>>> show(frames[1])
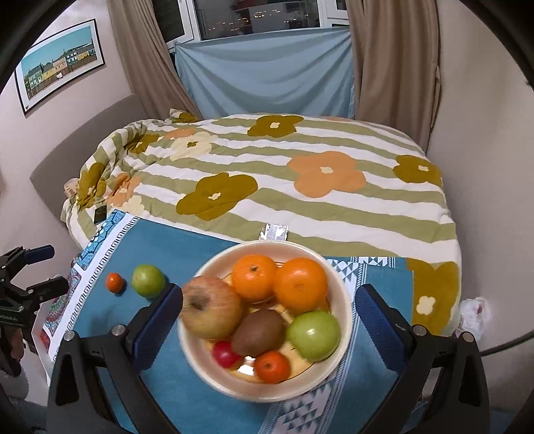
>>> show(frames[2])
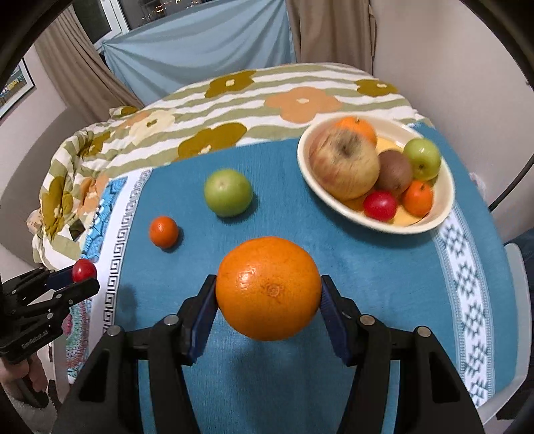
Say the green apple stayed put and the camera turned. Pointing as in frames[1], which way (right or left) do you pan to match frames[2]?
right

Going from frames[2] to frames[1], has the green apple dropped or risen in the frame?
dropped

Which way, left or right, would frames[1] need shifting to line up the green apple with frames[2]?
left

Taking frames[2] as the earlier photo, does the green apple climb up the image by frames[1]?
no

